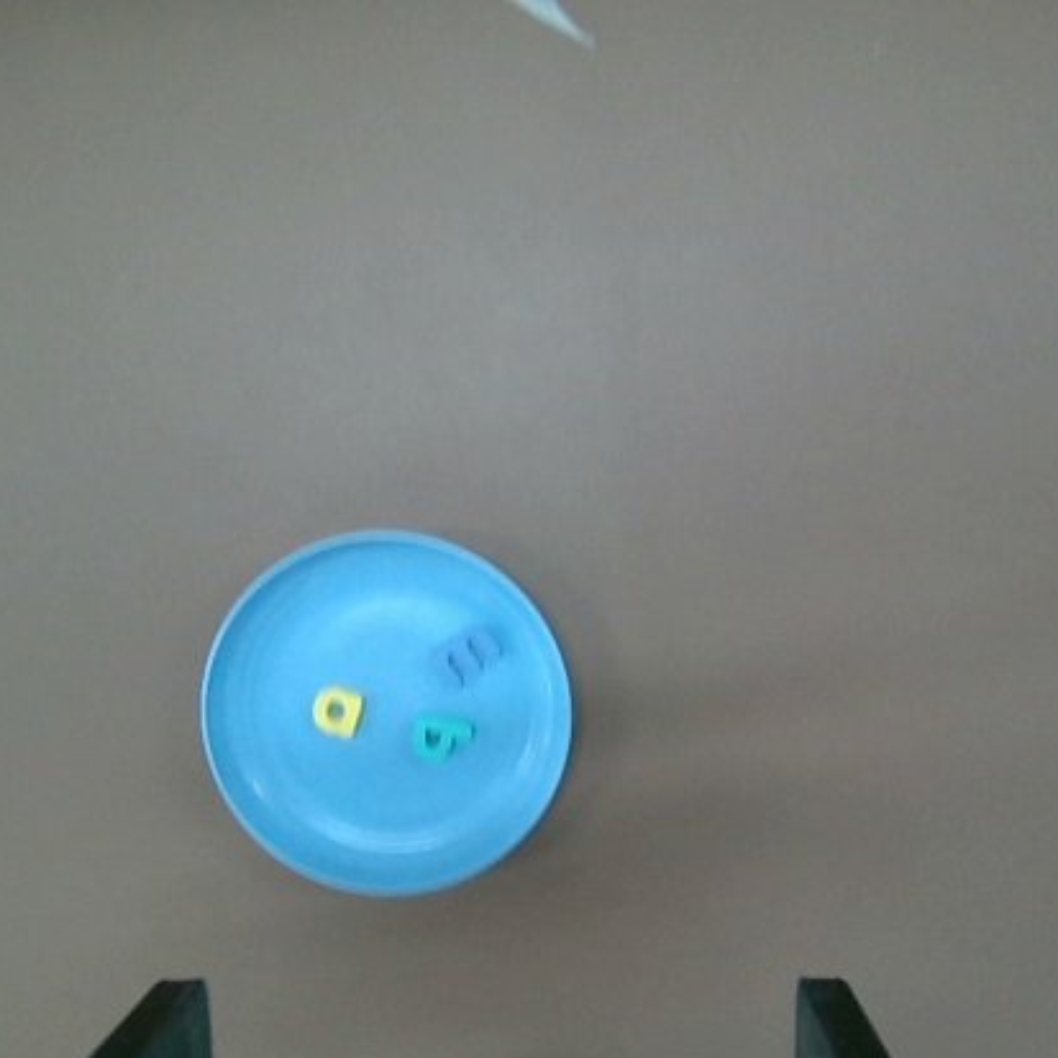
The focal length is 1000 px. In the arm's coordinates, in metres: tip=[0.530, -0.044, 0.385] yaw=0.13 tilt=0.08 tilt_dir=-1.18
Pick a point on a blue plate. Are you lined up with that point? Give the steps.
Blue plate: pixel (393, 805)
Where the gripper would land: (535, 630)
Gap right in the picture: about -0.084 m
Gap up in the picture: about -0.101 m
Picture right, in the arm's axes = (cos(yaw), sin(yaw)) = (cos(0.13), sin(0.13)) = (0.992, 0.130)
Picture up, in the arm's axes = (-sin(yaw), cos(yaw)) = (-0.130, 0.992)
Move = gap right * picture right + gap up * picture up = -0.084 * (0.992, 0.130) + (-0.101) * (-0.130, 0.992) = (-0.070, -0.111) m
Goal = tip + move = (0.530, -0.044) + (-0.070, -0.111) = (0.460, -0.155) m
Length of the move = sqrt((-0.070)^2 + (-0.111)^2) = 0.131 m
Lined up (within 0.02 m)? 0.131 >= 0.02, so no
